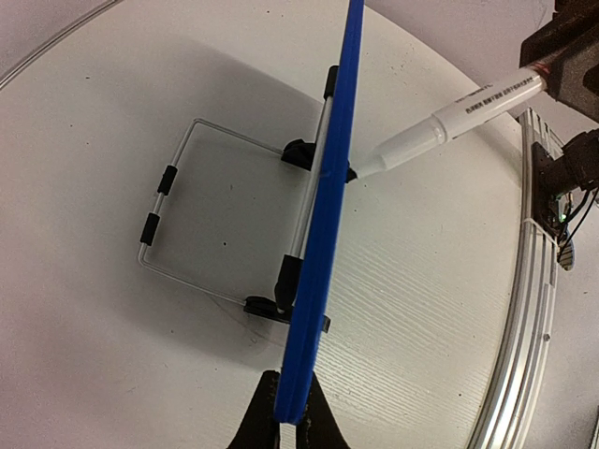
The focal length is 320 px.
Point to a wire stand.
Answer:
(168, 181)

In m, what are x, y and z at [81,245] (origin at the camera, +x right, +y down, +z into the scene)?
(-0.188, 0.024, 0.243)

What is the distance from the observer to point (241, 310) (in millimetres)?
264

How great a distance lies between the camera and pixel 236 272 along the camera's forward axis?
0.275 m

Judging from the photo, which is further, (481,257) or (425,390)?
(481,257)

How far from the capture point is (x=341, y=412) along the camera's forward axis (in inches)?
9.87

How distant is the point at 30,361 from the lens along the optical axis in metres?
0.192

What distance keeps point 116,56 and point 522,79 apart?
0.422 meters

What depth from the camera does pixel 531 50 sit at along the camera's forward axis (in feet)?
0.276

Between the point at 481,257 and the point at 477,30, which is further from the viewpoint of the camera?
the point at 477,30

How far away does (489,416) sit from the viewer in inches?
10.85

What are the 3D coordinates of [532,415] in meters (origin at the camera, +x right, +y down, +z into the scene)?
(0.324, 0.265, 0.285)

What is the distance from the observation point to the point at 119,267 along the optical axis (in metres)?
0.247

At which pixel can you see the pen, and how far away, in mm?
[458,117], 81 mm

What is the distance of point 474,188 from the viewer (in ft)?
1.327

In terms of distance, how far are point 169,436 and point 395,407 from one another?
21.0 centimetres

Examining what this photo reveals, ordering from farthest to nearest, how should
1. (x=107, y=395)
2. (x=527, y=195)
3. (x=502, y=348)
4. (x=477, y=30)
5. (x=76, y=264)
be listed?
(x=477, y=30) → (x=527, y=195) → (x=502, y=348) → (x=76, y=264) → (x=107, y=395)

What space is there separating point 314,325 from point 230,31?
0.445 meters

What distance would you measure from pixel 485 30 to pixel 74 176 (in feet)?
2.272
